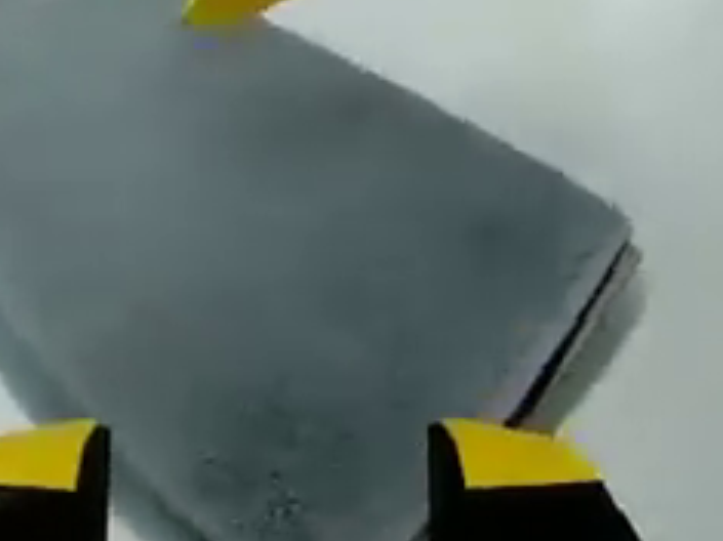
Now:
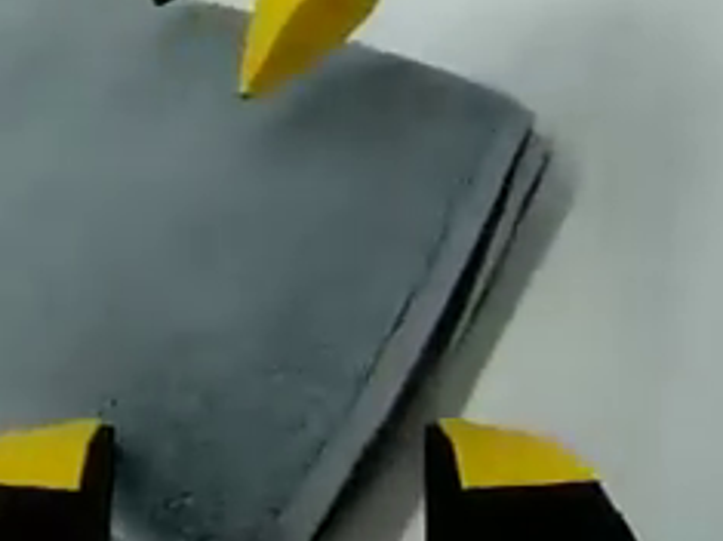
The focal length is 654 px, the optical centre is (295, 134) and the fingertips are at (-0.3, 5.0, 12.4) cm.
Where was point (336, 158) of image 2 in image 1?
[444, 224]
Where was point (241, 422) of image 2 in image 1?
[330, 445]
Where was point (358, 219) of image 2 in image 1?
[460, 286]
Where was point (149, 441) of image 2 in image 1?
[241, 448]
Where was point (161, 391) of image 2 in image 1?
[255, 405]
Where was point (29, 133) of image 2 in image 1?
[170, 149]
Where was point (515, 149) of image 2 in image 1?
[614, 254]
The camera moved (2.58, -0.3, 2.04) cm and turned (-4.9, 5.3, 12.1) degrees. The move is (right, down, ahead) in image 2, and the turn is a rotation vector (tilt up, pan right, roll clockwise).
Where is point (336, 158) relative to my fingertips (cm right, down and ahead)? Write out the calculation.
Match in image 1: (444, 224)
Lens distortion: too large to triangulate
Estimated depth ≈ 20.6 cm
Right of the camera = (x − centre x) × depth / focal length = (336 − 295) × 20.6 / 654 = 1.3 cm
Down from the camera = (y − centre y) × depth / focal length = (158 − 134) × 20.6 / 654 = 0.8 cm
Offset = (right, down, depth) − fingertips = (1.3, 0.8, 20.6) − (-0.3, 5.0, 12.4) = (1.6, -4.2, 8.2) cm
Between the fingers? no
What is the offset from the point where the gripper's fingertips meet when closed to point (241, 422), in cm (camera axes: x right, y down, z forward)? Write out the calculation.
Match in image 1: (330, 445)
Lens distortion: too large to triangulate
Estimated depth ≈ 14.4 cm
Right of the camera ≈ -1.3 cm
Down from the camera ≈ 6.8 cm
Offset = (right, down, depth) − fingertips = (-1.3, 6.8, 14.4) − (-0.3, 5.0, 12.4) = (-1.0, 1.8, 2.0) cm
Between the fingers? no
